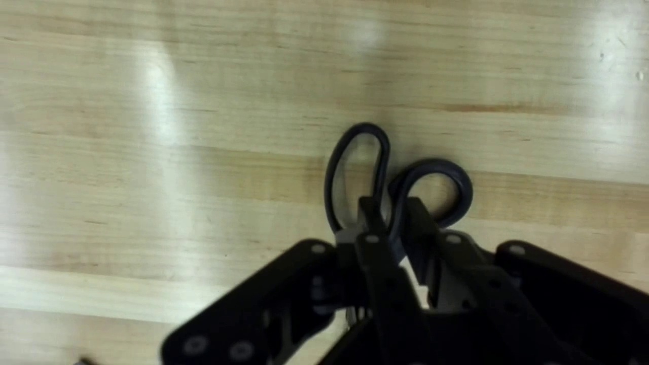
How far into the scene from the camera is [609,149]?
19.1cm

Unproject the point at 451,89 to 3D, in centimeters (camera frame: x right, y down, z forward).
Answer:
(6.3, -4.7, 18.8)

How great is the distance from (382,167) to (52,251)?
0.632 ft

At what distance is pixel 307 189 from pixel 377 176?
38mm

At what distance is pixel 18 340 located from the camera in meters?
0.23

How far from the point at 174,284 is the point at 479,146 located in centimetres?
18.6

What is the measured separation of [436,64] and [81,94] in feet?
0.60

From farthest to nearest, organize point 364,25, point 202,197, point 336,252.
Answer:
point 202,197 > point 364,25 > point 336,252

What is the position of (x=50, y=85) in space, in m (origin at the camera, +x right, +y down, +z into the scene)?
(-0.144, -0.051, 0.195)

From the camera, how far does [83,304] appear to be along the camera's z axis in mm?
219

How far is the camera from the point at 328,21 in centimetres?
18.4

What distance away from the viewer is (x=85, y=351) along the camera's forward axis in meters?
0.23

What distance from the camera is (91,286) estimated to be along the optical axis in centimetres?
21.7

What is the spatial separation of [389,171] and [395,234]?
33mm

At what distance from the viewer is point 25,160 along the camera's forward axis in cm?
20.3

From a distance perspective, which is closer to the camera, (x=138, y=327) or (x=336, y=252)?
(x=336, y=252)

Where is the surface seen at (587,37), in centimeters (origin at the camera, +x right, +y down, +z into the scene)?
(12.8, -7.1, 18.1)

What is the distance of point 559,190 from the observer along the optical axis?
0.20 metres

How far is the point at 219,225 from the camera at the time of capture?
0.678ft

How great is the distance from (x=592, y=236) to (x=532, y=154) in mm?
57

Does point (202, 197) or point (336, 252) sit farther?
point (202, 197)

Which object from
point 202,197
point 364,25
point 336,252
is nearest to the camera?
point 336,252

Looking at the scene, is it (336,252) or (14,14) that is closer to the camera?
(336,252)
